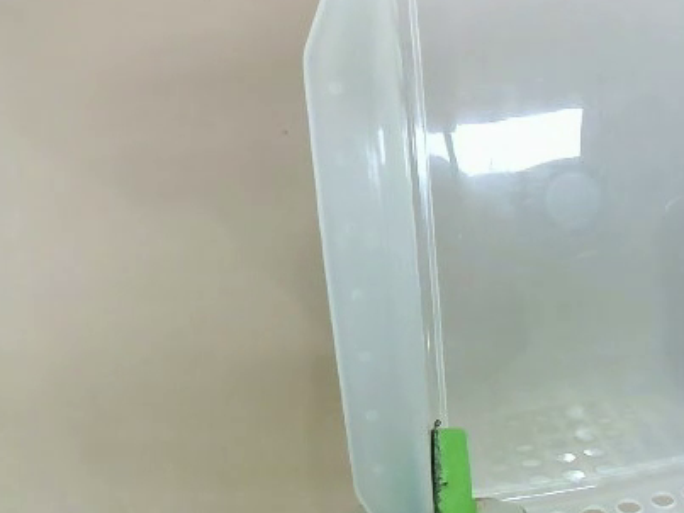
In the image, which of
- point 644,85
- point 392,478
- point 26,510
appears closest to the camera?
point 392,478

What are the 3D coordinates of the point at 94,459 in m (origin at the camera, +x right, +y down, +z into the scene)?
(-0.105, 0.083, 0.234)

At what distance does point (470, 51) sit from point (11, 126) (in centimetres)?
16.6

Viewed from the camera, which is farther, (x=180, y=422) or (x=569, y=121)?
(x=180, y=422)

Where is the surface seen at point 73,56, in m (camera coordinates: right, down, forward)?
(-0.095, -0.070, 0.195)

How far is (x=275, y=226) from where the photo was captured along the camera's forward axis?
7.78 inches

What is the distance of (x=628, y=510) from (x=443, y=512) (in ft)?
0.394

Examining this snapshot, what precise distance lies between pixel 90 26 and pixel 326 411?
15.8 centimetres

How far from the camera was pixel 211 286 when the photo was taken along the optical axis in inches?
8.13

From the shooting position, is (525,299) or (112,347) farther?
(112,347)

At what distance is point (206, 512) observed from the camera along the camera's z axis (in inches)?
9.08

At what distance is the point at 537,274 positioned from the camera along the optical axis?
0.609 feet

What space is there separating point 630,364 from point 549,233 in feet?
0.181

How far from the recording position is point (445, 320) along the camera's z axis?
19.9cm

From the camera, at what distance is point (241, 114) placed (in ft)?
0.626

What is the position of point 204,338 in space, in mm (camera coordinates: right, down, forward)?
(-49, 28, 212)

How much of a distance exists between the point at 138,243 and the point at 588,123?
0.153 metres

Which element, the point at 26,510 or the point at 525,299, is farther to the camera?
the point at 26,510

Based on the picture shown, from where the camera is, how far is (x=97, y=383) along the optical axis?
8.83 inches

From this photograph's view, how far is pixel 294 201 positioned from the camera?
0.640 feet

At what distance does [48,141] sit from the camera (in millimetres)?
204

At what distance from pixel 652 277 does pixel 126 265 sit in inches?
7.09

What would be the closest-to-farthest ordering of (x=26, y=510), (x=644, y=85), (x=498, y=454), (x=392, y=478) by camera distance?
(x=392, y=478), (x=644, y=85), (x=498, y=454), (x=26, y=510)
